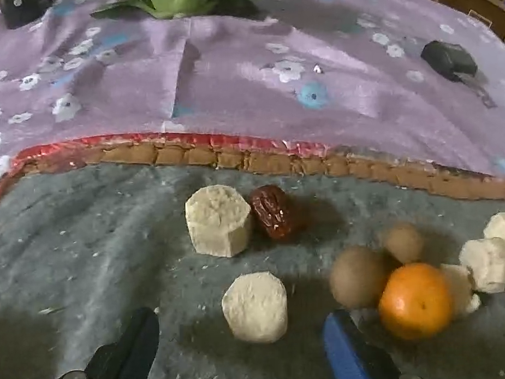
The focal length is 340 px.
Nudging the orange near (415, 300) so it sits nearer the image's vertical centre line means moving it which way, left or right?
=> left
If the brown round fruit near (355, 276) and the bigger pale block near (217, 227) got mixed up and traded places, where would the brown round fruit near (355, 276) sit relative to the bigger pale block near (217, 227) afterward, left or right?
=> left
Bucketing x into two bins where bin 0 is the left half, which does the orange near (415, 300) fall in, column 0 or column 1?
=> column 1
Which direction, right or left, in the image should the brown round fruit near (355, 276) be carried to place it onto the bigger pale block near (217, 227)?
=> left
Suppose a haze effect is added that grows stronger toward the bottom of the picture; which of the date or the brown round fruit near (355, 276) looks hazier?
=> the brown round fruit
